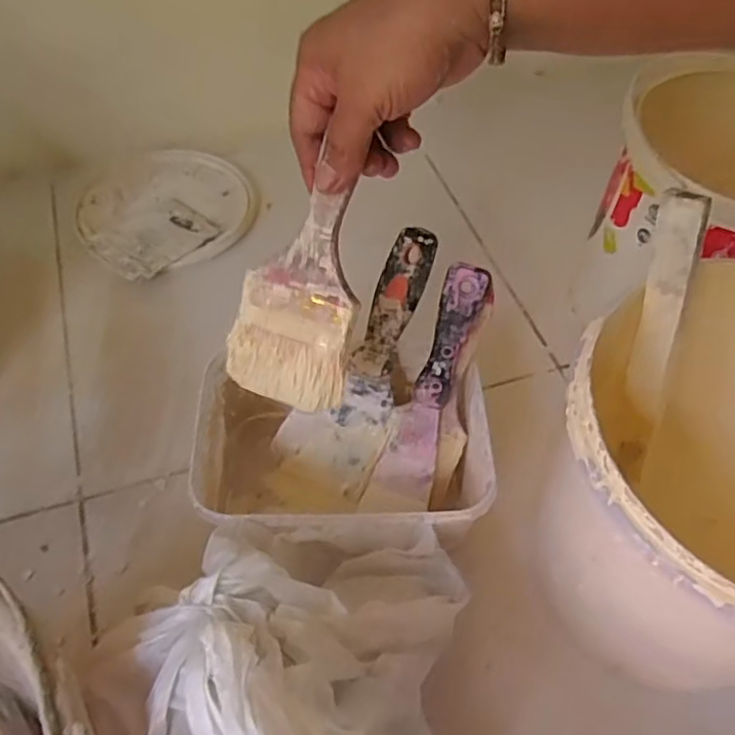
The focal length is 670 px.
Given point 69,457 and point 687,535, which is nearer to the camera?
point 687,535

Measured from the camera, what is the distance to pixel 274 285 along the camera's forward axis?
379 mm

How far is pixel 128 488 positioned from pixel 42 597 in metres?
0.09

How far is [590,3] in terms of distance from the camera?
0.28 m

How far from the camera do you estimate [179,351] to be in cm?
57.3

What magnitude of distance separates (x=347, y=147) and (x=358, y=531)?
0.725ft

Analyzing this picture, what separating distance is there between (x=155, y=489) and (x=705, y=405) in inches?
15.36

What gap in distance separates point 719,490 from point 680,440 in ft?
0.13

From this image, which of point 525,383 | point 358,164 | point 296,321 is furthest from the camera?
point 525,383

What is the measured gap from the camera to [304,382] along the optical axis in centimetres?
38.7

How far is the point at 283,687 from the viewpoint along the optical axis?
0.28 meters

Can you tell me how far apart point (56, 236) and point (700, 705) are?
661 mm

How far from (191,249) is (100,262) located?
82mm

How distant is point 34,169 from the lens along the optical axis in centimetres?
68.8

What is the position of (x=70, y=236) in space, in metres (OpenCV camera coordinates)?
(-0.285, -0.125, 0.641)

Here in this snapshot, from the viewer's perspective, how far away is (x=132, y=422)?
535 millimetres

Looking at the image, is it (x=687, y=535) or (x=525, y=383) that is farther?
(x=525, y=383)

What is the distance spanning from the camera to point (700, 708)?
1.382 feet

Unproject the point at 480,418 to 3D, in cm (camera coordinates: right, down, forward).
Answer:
(7.6, 3.4, 45.0)

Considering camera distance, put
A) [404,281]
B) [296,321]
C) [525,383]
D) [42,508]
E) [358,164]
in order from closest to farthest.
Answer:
[358,164], [296,321], [404,281], [42,508], [525,383]

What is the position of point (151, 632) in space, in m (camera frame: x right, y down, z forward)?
(-0.103, 0.127, 0.319)

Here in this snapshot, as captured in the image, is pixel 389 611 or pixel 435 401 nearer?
pixel 389 611

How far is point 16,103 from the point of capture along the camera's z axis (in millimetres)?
643
